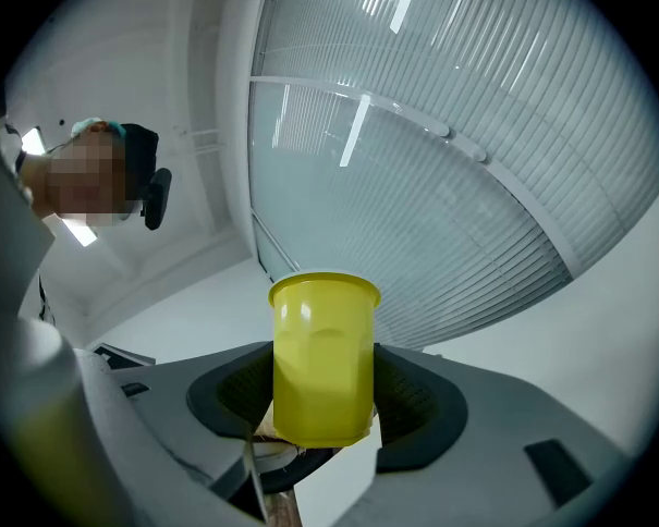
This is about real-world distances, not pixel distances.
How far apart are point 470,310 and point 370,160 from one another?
1.806ft

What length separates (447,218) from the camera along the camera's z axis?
363mm

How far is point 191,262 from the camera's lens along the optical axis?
2.002 metres

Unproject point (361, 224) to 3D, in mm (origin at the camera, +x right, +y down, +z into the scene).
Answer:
(117, -143, 592)

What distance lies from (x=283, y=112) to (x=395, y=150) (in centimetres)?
62.3

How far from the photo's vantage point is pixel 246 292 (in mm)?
1940

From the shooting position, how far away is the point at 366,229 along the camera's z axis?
582 millimetres

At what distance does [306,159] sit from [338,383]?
785 mm

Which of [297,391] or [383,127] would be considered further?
[383,127]

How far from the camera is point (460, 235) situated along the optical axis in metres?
0.354

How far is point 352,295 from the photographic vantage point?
0.080 m

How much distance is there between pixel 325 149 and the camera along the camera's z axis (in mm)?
549

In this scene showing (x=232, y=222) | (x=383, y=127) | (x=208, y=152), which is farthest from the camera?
(x=232, y=222)

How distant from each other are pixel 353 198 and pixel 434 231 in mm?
296

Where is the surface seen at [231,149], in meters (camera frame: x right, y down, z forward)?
(-0.958, -1.110, 1.262)

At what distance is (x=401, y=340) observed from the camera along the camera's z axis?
0.683 meters

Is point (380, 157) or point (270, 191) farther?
point (270, 191)
